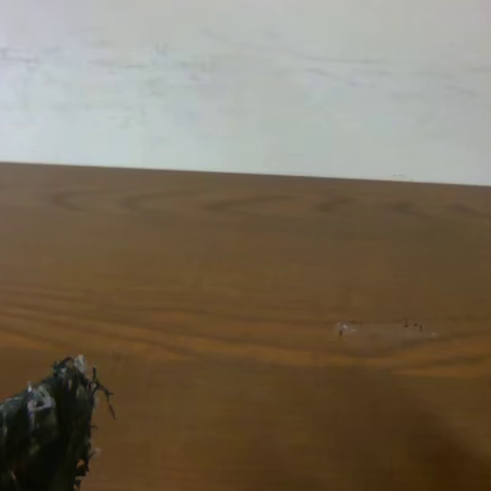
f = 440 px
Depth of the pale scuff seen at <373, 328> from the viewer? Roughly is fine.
~0.36 m
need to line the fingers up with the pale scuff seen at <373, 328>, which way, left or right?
right
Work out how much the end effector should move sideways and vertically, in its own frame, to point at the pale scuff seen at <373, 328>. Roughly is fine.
0.06 m to the right / 0.14 m down
